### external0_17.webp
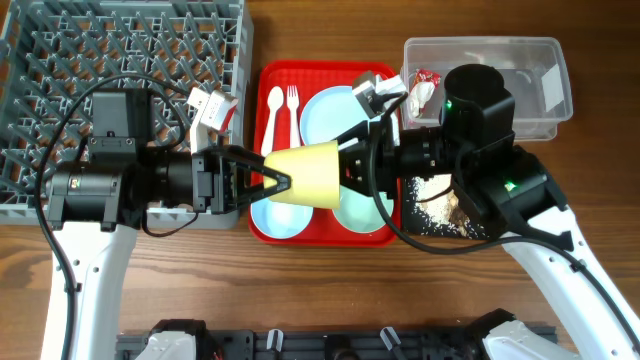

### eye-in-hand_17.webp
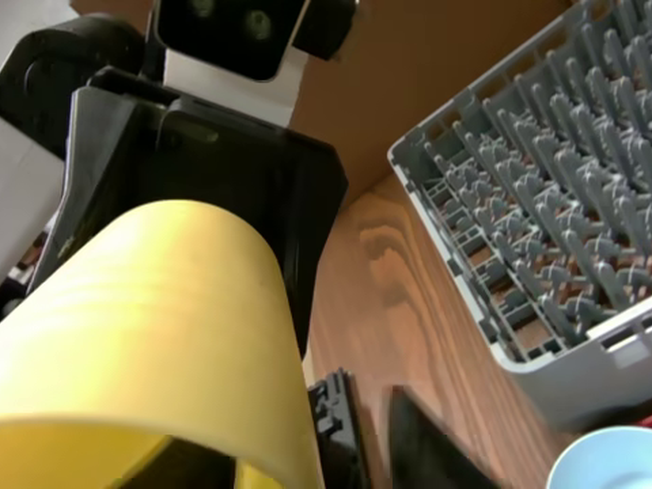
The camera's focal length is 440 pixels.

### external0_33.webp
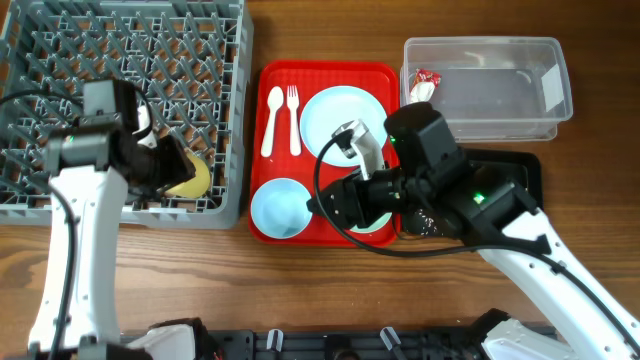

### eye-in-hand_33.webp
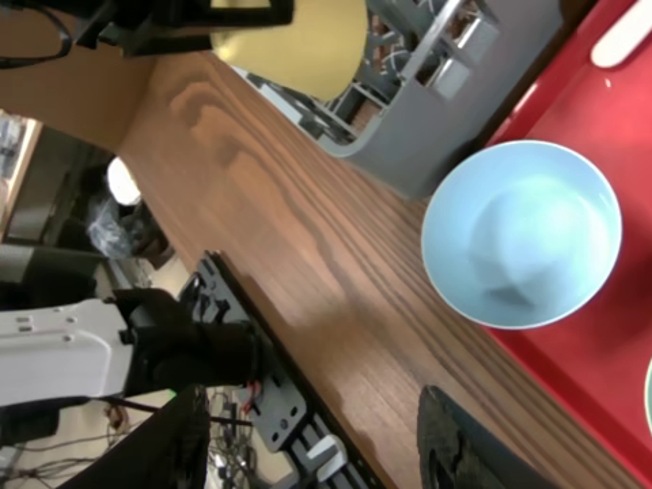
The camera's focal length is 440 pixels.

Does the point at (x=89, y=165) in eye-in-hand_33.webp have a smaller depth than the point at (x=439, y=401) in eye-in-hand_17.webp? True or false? False.
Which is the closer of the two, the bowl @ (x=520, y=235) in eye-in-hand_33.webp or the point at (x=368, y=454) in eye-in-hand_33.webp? The bowl @ (x=520, y=235) in eye-in-hand_33.webp.
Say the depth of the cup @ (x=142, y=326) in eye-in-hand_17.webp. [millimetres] 66 mm.
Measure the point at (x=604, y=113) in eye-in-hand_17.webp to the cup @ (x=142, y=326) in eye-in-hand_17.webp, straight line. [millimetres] 694 mm.
